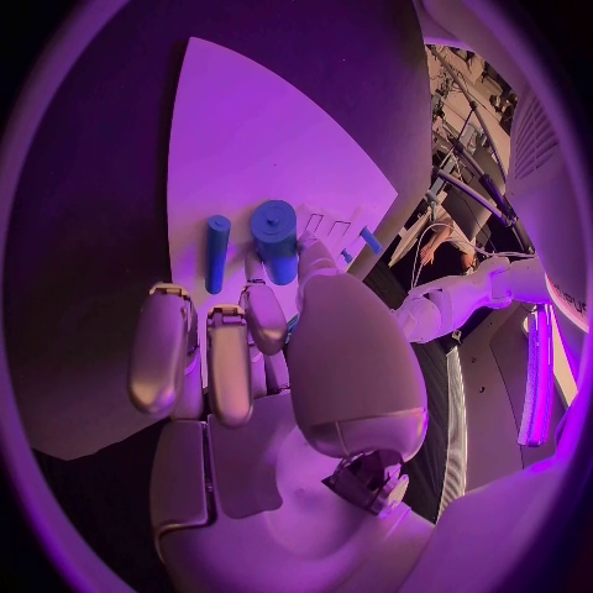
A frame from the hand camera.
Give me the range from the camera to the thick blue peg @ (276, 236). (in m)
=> Around 0.106 m.
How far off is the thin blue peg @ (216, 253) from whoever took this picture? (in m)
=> Around 0.098 m.
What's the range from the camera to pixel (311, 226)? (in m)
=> Around 0.152 m.
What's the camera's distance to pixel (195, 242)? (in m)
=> Around 0.098 m.
